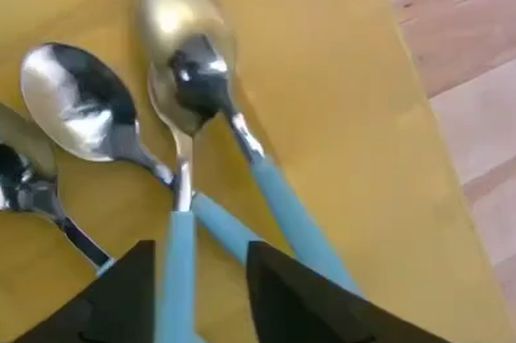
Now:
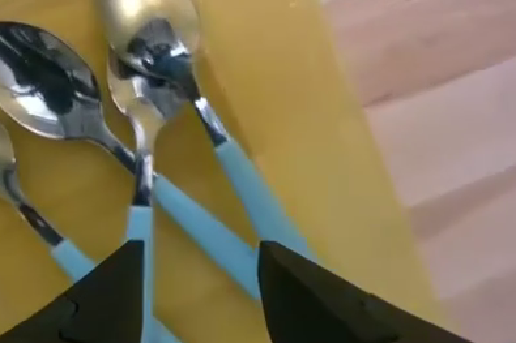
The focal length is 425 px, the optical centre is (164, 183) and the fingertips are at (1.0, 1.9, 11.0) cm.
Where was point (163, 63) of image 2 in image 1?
[200, 80]
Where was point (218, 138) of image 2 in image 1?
[253, 157]
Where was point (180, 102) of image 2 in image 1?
[217, 117]
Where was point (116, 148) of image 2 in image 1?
[155, 167]
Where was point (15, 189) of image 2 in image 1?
[57, 208]
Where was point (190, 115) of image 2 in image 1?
[226, 132]
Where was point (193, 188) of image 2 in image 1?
[232, 205]
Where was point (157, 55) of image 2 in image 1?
[194, 72]
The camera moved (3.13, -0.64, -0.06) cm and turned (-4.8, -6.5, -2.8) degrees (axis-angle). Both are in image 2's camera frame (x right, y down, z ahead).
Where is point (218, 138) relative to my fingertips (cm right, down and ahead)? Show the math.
Same point in image 1: (253, 157)
Lens distortion: small
Corrected for the turn = (253, 157) rotated by (4.8, 6.5, 2.8) degrees = (308, 125)
Shift in x = 308 - 218 = 90 px
Pixels from centre = 308 - 164 = 144 px
Depth = (focal length * move right - pixels from centre * move ahead) / shift = (425 * 3.13 - 144 * (-0.06)) / 90 = (1330.25 - (-8.64)) / 90 = 1338.89 / 90 = 14.9 cm
Right of the camera = (x - centre x) * depth / focal length = (218 - 164) * 14.9 / 425 = 1.9 cm
Down from the camera = (y - centre y) * depth / focal length = (138 - 183) * 14.9 / 425 = -1.6 cm
From the fingertips = (right, down, depth) - fingertips = (1.9, -1.6, 14.9) - (1.0, 1.9, 11.0) = (0.9, -3.5, 3.9) cm
Would the fingertips close on that exact spot? no
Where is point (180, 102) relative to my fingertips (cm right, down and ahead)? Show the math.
Same point in image 1: (217, 117)
Lens distortion: small
Corrected for the turn = (217, 117) rotated by (4.8, 6.5, 2.8) degrees = (272, 82)
Shift in x = 272 - 180 = 92 px
Pixels from centre = 272 - 164 = 108 px
Depth = (focal length * move right - pixels from centre * move ahead) / shift = (425 * 3.13 - 108 * (-0.06)) / 92 = (1330.25 - (-6.48)) / 92 = 1336.73 / 92 = 14.5 cm
Right of the camera = (x - centre x) * depth / focal length = (180 - 164) * 14.5 / 425 = 0.5 cm
Down from the camera = (y - centre y) * depth / focal length = (102 - 183) * 14.5 / 425 = -2.8 cm
From the fingertips = (right, down, depth) - fingertips = (0.5, -2.8, 14.5) - (1.0, 1.9, 11.0) = (-0.5, -4.7, 3.5) cm
Would the fingertips close on that exact spot? no
